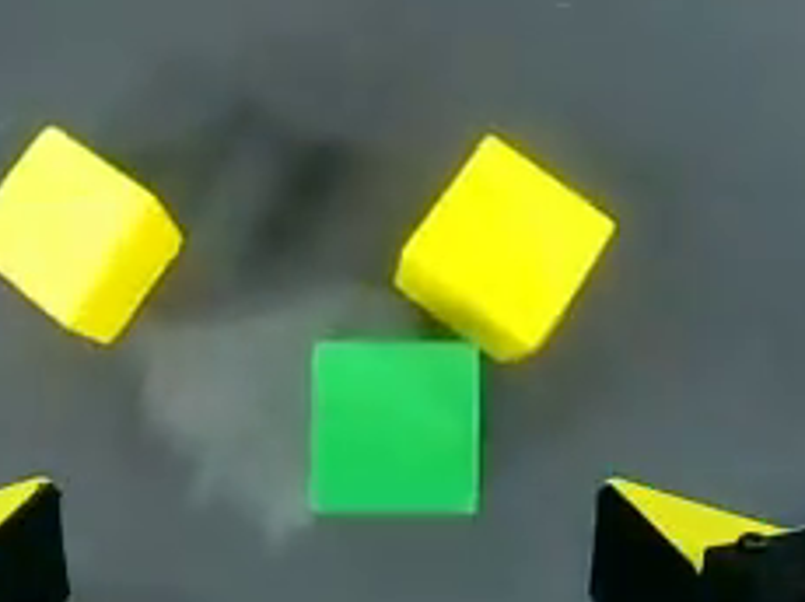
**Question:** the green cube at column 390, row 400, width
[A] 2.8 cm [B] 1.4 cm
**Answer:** [A]

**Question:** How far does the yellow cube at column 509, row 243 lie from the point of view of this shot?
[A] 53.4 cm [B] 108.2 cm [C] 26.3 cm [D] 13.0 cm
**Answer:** [D]

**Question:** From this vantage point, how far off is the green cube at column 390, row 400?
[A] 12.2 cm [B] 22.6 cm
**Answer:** [A]

